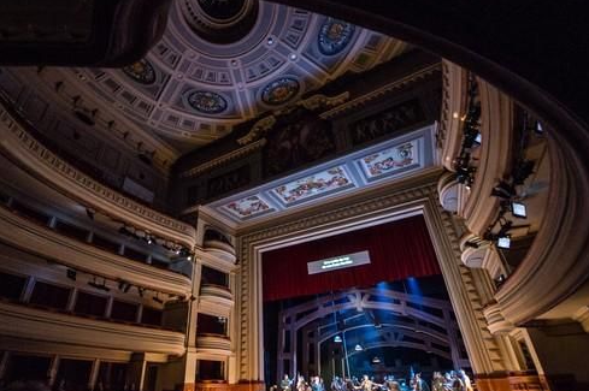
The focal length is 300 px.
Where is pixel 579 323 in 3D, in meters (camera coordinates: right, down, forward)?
(5.87, 2.69, 7.07)

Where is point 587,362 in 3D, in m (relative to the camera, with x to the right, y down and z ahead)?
(5.93, 3.47, 6.95)

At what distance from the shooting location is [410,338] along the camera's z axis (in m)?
16.6

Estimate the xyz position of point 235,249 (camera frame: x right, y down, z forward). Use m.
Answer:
(-2.97, 2.67, 14.52)

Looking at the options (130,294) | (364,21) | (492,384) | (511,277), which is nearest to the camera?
(364,21)

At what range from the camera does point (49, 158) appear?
27.5ft

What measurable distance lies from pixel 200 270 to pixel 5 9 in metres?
11.7

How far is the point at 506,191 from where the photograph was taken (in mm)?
5054

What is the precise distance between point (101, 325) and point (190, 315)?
11.4 feet

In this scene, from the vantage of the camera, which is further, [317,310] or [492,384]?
[317,310]

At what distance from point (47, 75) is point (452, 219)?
50.3 feet

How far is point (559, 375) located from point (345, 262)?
660 cm

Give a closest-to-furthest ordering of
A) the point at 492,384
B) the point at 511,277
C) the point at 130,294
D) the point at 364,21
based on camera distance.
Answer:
1. the point at 364,21
2. the point at 511,277
3. the point at 492,384
4. the point at 130,294

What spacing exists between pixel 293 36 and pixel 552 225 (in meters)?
10.5

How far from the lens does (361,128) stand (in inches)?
455

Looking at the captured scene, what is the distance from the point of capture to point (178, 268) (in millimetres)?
12668

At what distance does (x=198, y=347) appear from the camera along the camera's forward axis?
36.4 feet

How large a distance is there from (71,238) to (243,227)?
7.89 meters

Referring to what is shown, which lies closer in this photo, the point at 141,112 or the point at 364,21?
the point at 364,21

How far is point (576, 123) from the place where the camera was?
2313mm

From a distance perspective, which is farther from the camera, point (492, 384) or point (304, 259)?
point (304, 259)

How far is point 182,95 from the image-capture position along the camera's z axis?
13.1 meters

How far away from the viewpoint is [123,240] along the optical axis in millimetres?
11910
